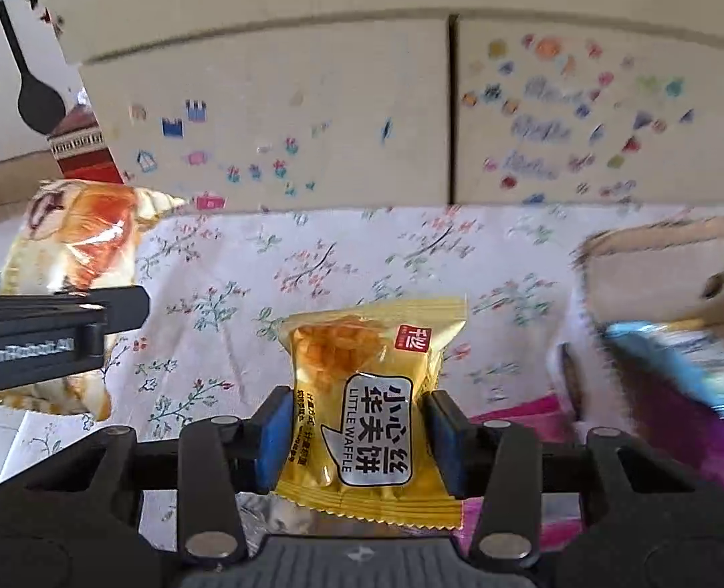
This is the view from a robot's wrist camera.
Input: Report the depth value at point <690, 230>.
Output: ~0.20 m
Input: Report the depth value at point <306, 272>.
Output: ~0.34 m
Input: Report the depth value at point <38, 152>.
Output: ~0.92 m
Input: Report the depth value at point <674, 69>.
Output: ~0.27 m
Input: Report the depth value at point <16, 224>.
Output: ~0.95 m
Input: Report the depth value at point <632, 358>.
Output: ~0.22 m
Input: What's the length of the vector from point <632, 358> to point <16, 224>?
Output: ~1.20 m
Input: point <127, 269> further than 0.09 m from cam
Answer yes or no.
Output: Yes
